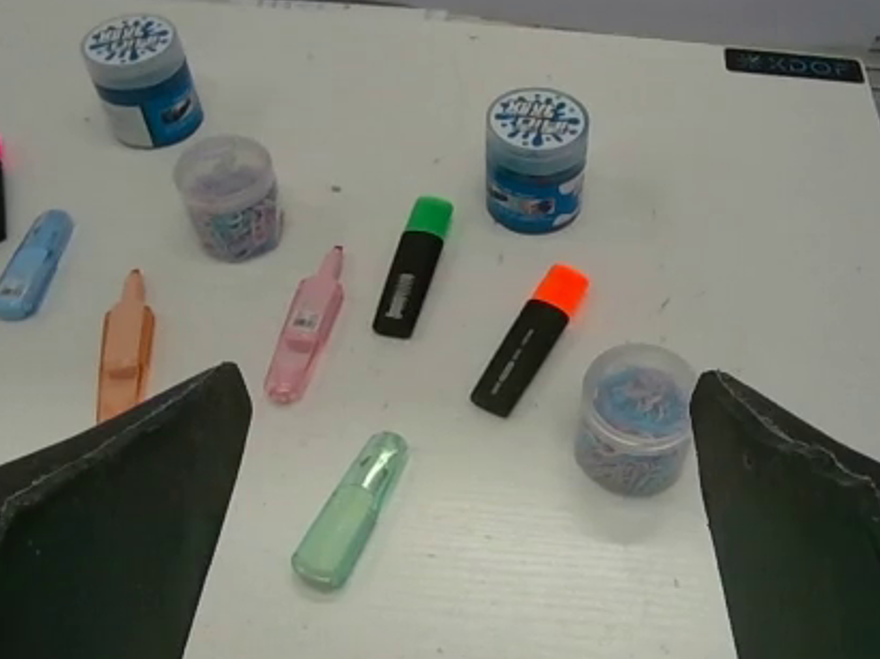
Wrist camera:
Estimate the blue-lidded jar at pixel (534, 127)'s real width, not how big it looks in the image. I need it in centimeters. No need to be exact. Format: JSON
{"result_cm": 6}
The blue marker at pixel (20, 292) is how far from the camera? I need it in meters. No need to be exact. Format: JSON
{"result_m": 0.49}
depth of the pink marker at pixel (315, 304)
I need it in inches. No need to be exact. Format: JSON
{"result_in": 19}
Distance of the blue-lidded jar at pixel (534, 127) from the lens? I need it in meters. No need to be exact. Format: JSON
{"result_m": 0.51}
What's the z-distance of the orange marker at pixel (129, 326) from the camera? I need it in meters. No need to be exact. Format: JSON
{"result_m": 0.48}
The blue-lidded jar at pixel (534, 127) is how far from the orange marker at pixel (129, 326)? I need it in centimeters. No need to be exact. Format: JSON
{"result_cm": 26}
